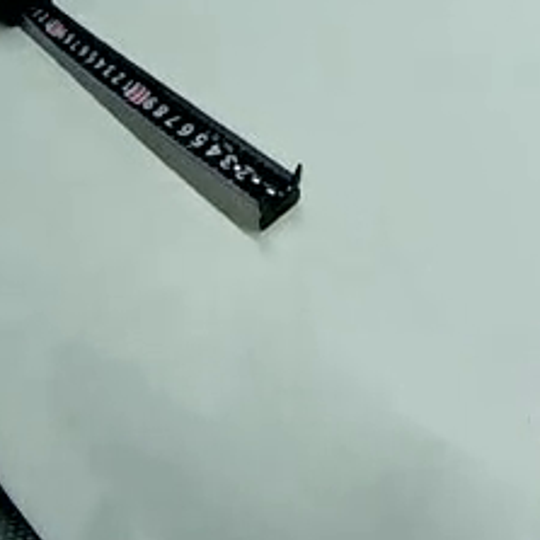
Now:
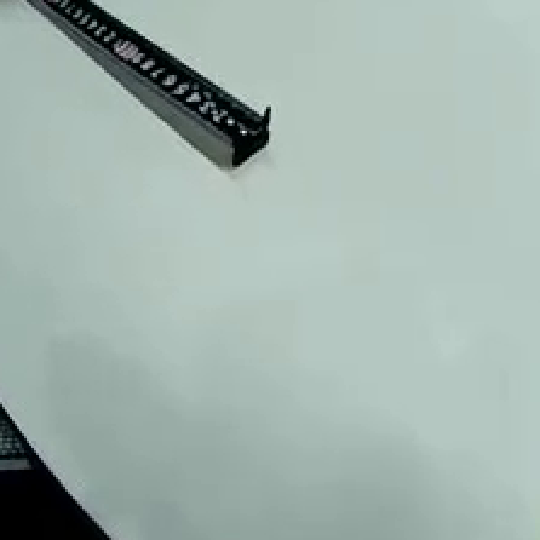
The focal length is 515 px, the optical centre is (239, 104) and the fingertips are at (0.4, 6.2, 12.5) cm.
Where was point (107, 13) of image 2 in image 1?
[116, 51]
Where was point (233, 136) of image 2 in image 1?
[259, 197]
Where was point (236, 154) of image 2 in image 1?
[262, 216]
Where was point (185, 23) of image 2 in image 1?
[200, 61]
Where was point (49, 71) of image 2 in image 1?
[55, 114]
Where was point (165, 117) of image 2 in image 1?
[182, 172]
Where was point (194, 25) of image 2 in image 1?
[210, 62]
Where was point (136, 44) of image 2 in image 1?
[148, 87]
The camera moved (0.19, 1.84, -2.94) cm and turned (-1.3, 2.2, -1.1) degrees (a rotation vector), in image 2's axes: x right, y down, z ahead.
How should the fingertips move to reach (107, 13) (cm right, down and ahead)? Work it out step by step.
Same point in image 1: (116, 51)
Lens distortion: too large to triangulate
Depth: about 32.2 cm
Right of the camera: about -8.5 cm
Down from the camera: about -5.9 cm
Offset = (right, down, depth) - fingertips = (-8.5, -5.9, 32.2) - (0.4, 6.2, 12.5) = (-8.9, -12.1, 19.7) cm
Between the fingers? no
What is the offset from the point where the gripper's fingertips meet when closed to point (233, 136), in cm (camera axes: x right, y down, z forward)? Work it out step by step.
Same point in image 1: (259, 197)
Lens distortion: small
Corrected for the turn = (259, 197) rotated by (1.3, -2.2, 1.1) degrees = (238, 185)
Parallax in y = 185 - 136 = 49 px
Pixels from centre = 185 - 104 = 81 px
Depth = (focal length * move down - pixels from centre * move ahead) / parallax = (515 * 1.84 - 81 * (-2.94)) / 49 = (947.6 - (-238.14)) / 49 = 1185.74 / 49 = 24.2 cm
Right of the camera = (x - centre x) * depth / focal length = (233 - 239) * 24.2 / 515 = -0.3 cm
Down from the camera = (y - centre y) * depth / focal length = (136 - 104) * 24.2 / 515 = 1.5 cm
Offset = (right, down, depth) - fingertips = (-0.3, 1.5, 24.2) - (0.4, 6.2, 12.5) = (-0.7, -4.7, 11.7) cm
Between the fingers? no
